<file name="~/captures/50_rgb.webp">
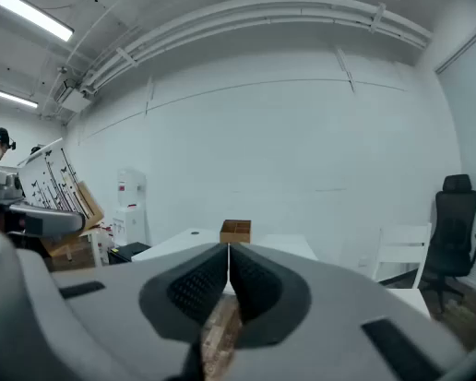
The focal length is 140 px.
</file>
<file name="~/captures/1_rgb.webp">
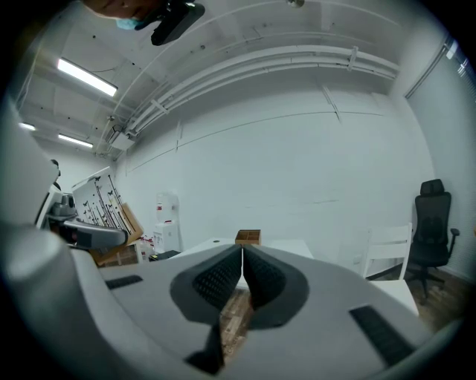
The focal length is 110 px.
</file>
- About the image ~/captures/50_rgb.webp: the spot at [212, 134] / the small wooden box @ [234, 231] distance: 1.0 m
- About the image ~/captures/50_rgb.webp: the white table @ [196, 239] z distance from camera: 0.9 m
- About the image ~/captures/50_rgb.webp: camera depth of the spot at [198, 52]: 1.4 m
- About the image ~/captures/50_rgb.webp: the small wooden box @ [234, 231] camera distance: 0.9 m
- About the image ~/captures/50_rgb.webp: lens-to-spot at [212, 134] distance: 1.3 m
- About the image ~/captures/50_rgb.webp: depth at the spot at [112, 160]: 1.6 m
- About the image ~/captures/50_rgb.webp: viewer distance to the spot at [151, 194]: 1.5 m
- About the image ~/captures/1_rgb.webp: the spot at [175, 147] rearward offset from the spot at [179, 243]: 0.3 m
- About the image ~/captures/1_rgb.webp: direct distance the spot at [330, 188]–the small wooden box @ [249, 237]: 1.0 m
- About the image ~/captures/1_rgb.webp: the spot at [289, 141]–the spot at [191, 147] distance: 1.5 m
